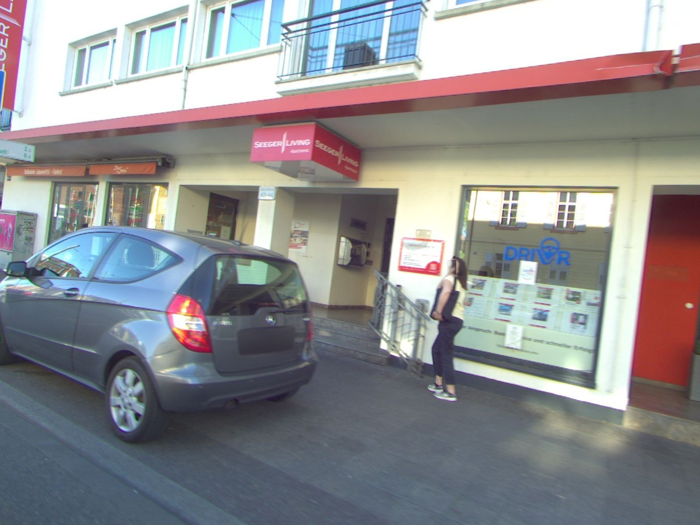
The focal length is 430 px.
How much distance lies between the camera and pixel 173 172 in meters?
10.0

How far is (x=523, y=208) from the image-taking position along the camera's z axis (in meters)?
11.2

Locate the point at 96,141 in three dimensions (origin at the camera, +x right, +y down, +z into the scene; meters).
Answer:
(-5.46, -2.51, 9.70)

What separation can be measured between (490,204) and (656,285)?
13.4 feet

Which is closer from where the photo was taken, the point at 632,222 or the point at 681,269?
the point at 632,222

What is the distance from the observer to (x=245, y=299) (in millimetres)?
3542

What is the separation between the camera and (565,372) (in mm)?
5298

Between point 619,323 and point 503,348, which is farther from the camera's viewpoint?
point 503,348

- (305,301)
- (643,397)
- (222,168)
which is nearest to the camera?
(305,301)

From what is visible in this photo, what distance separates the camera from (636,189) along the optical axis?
5.01 metres

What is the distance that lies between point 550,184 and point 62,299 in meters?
5.55

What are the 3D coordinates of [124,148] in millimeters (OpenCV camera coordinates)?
(-4972, -2437, 9934)

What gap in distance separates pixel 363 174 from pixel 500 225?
505 centimetres

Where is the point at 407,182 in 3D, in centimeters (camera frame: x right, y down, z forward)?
(90, -120, 668)

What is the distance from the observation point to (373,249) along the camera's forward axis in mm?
11188

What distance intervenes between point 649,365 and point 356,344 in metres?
4.58

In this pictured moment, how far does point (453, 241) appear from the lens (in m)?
6.24

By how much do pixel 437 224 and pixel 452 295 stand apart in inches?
61.0

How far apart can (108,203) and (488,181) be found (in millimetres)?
9920

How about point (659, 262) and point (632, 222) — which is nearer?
point (632, 222)

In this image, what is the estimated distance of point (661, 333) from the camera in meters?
6.34

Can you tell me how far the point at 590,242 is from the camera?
9.80 meters

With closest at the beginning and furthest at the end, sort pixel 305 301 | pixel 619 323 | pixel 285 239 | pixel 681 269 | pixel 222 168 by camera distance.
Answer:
pixel 305 301 < pixel 619 323 < pixel 681 269 < pixel 285 239 < pixel 222 168
